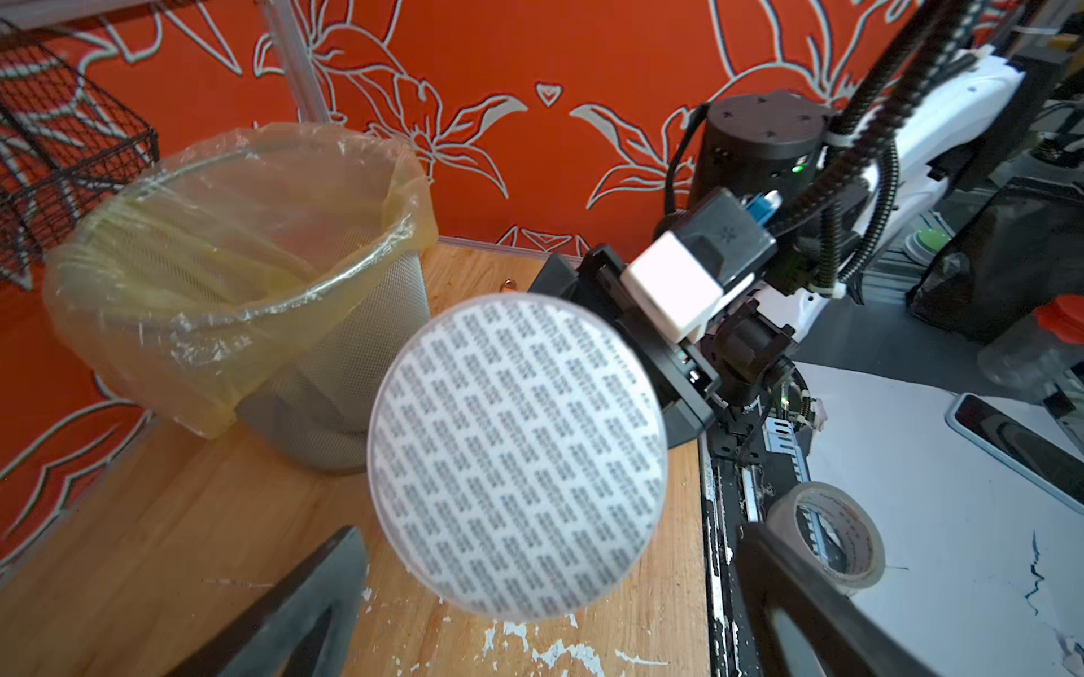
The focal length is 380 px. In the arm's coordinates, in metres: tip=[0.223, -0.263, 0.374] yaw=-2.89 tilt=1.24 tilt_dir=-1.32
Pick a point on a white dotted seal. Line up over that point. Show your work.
White dotted seal: pixel (515, 457)
Spot straight below the gripper: (549, 572)
Error right in the image: about -0.010 m
Error up in the image: about 0.024 m
Image right, in the arm's axes = (cos(yaw), sin(yaw)) = (cos(-2.89), sin(-2.89)) = (-0.969, -0.249)
Image up, in the arm's axes = (-sin(yaw), cos(yaw)) = (0.249, -0.969)
Move = error right * image right + error up * image up = -0.010 * (-0.969, -0.249) + 0.024 * (0.249, -0.969) = (0.016, -0.021) m
Goal = tip + move = (0.223, -0.263) + (0.016, -0.021) = (0.239, -0.284) m
Distance to move = sqrt(0.016^2 + (-0.021)^2) = 0.026 m
Already lined up (within 0.02 m)? 0.026 >= 0.02, so no
